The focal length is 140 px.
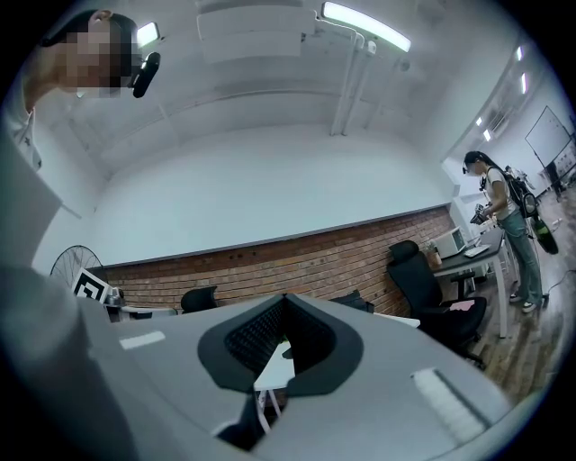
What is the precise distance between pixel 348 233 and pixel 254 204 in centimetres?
86.8

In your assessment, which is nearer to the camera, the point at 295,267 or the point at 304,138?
the point at 295,267

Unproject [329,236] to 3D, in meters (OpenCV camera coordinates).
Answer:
(0.368, 0.066, 1.152)

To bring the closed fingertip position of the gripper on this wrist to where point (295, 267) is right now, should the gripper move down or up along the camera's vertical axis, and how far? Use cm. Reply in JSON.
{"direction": "down", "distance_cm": 25.1}

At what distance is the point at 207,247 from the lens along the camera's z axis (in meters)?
0.92

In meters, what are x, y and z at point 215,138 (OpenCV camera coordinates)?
(-0.951, -1.197, 1.473)

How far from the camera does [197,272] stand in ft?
3.17

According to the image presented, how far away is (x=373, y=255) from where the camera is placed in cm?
109.7

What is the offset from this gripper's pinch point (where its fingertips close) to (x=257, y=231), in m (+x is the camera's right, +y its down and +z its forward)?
(-0.214, -0.031, 0.887)

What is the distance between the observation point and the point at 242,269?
1.00 m

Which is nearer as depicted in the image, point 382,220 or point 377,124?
point 382,220

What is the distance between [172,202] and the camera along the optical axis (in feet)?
3.49

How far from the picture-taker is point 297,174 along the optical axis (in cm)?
125.4

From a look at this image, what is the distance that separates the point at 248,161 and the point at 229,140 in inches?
20.94

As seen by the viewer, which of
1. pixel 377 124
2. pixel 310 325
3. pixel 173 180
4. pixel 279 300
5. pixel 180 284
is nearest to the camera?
pixel 310 325

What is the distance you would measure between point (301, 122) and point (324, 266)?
194.9 cm

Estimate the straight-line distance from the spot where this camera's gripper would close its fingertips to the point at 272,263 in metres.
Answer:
0.96

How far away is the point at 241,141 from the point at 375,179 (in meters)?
1.63

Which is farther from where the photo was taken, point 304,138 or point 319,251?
point 304,138

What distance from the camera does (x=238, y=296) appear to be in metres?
0.92

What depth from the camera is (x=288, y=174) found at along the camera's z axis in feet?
4.09

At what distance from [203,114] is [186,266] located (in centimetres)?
174.8

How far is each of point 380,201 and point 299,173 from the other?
85.1 centimetres

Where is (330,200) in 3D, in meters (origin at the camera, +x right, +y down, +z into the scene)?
(0.377, -0.250, 1.146)

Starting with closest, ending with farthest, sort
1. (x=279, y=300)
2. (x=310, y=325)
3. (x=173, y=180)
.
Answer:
1. (x=310, y=325)
2. (x=279, y=300)
3. (x=173, y=180)

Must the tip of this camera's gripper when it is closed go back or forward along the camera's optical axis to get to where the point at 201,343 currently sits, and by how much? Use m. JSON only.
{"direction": "back", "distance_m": 0.064}

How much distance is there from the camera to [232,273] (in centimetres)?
98.8
